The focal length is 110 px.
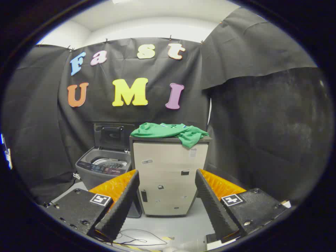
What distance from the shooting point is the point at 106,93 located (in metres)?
0.99

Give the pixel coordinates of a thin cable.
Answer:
(138,240)

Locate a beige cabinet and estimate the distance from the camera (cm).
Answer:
(168, 175), 56.8 cm

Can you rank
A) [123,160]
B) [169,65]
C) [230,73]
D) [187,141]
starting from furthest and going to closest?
[169,65] → [123,160] → [230,73] → [187,141]

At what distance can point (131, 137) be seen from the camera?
0.51 metres

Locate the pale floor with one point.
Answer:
[166,227]

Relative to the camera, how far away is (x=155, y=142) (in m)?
0.52

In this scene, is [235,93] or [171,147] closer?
[171,147]

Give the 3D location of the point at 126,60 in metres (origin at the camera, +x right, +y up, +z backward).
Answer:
(-0.443, 0.803, -0.941)

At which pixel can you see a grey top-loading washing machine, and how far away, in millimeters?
(104, 168), 606 millimeters

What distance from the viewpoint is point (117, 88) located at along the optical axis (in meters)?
0.99

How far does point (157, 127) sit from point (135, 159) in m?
0.22

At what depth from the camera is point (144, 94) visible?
40.97 inches

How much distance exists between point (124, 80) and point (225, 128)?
3.492ft

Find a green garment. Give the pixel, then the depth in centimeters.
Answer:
(169, 132), 51.8 centimeters

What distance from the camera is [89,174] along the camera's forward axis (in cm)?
51.0

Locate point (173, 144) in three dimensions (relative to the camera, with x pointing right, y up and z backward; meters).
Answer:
(0.026, -0.097, -0.512)

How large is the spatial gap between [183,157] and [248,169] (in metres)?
0.47

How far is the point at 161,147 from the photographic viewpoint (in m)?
0.52

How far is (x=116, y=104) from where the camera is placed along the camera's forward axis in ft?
3.35

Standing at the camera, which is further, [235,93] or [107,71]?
[107,71]

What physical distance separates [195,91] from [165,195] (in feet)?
3.48
